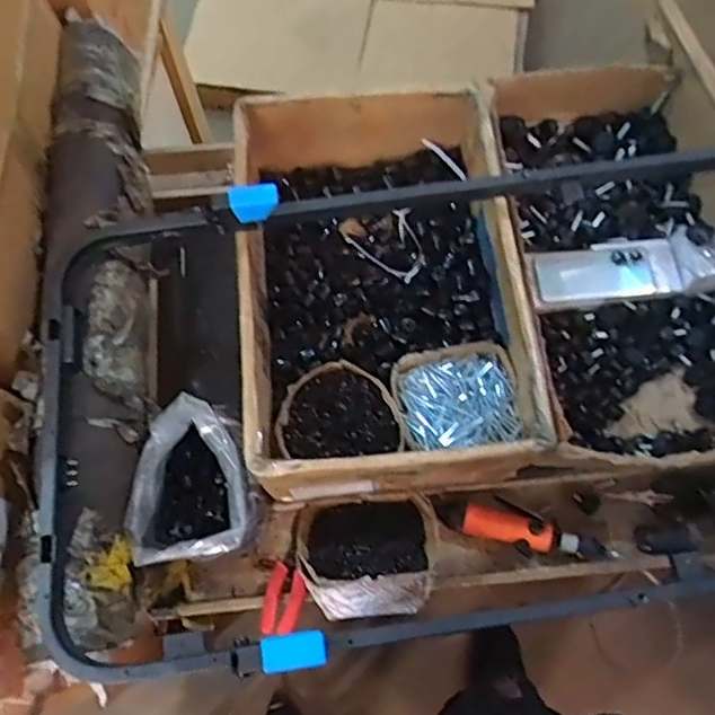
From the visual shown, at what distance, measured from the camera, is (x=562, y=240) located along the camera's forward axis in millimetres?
991

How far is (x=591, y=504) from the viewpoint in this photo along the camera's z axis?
0.884m

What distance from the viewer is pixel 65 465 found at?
0.656 metres

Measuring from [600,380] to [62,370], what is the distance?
0.689 m

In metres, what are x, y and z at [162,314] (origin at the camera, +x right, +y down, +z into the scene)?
(-0.322, -0.072, 1.041)

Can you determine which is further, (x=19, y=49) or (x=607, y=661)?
(x=607, y=661)

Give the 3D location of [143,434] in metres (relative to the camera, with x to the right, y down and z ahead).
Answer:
(-0.251, 0.091, 0.741)

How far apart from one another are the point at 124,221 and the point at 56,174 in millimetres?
131

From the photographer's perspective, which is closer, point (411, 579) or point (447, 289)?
point (411, 579)

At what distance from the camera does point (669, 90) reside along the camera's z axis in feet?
3.367

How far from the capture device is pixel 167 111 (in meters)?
1.460

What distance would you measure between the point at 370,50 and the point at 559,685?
1891 mm

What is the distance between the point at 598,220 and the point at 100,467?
31.48 inches

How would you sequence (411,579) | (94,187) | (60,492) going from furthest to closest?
(94,187), (411,579), (60,492)

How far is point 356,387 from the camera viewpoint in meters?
0.829

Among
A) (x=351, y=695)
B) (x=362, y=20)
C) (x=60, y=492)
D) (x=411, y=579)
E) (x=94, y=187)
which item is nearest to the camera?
(x=60, y=492)

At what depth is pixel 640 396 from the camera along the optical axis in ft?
2.912

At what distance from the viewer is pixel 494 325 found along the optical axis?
0.894m

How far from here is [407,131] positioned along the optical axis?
0.970 metres

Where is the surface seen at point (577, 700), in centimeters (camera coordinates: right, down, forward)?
(48.8, 76.0, 139.3)

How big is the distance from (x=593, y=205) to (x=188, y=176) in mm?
684

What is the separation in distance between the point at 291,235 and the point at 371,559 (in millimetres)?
493

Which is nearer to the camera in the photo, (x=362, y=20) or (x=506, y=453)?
(x=506, y=453)
